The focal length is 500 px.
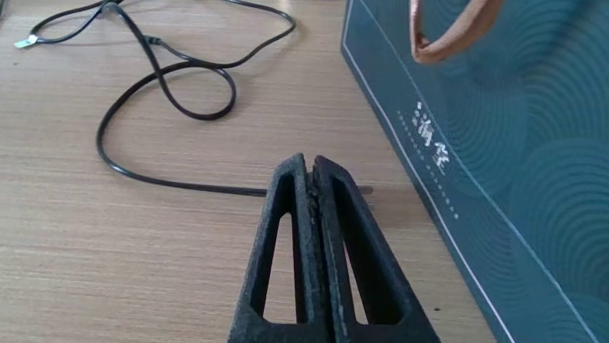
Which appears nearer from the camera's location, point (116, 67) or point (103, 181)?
point (103, 181)

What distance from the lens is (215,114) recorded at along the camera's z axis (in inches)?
13.73

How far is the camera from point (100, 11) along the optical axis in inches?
17.49

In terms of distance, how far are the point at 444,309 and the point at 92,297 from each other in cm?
18.2

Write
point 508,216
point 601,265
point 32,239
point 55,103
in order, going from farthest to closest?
point 55,103, point 32,239, point 508,216, point 601,265

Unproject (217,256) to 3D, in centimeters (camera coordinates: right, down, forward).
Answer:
(-4.8, 4.7, 26.8)

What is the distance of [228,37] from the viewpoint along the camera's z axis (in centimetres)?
42.4

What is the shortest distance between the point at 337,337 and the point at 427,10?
0.719 feet

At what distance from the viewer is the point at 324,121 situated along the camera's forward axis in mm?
354

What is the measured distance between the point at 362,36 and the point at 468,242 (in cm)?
16.9

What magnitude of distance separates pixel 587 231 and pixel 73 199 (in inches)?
10.45

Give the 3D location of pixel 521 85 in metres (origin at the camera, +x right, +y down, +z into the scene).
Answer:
(0.086, -0.034, 0.204)

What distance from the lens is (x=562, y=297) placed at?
0.645 ft

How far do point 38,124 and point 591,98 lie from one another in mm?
329

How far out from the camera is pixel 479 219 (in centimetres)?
24.8

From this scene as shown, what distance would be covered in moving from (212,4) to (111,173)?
0.732 ft

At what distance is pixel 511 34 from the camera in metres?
0.20

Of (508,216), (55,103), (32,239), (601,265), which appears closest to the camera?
(601,265)

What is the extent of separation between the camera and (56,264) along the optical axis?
0.846ft

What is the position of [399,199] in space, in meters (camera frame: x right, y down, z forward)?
(0.058, 0.018, 0.309)

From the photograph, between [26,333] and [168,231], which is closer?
[26,333]

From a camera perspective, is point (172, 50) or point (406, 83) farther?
point (172, 50)

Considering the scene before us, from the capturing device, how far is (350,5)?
1.218 feet
